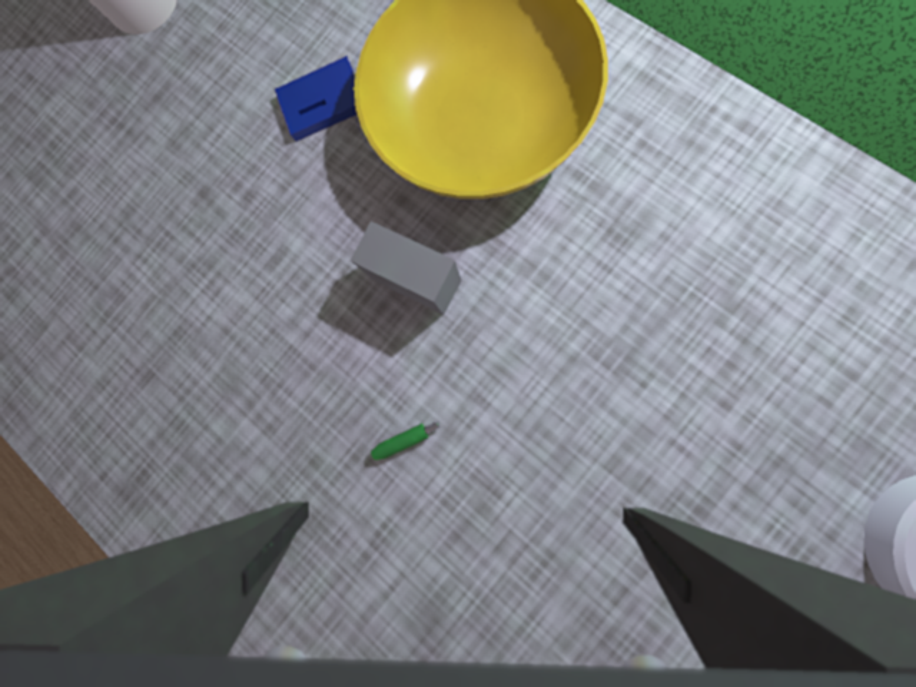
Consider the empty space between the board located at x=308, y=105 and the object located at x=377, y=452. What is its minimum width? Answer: 9.7 in
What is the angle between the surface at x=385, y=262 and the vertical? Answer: 90°
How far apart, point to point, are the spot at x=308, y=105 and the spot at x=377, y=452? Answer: 10.8 in
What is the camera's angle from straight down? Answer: 9°
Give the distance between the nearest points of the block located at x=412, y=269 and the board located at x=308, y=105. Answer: 4.5 in
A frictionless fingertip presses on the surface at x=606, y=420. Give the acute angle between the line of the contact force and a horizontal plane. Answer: 90°
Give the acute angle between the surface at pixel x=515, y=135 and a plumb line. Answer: 89°
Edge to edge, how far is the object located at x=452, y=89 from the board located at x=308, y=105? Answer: 0.9 in
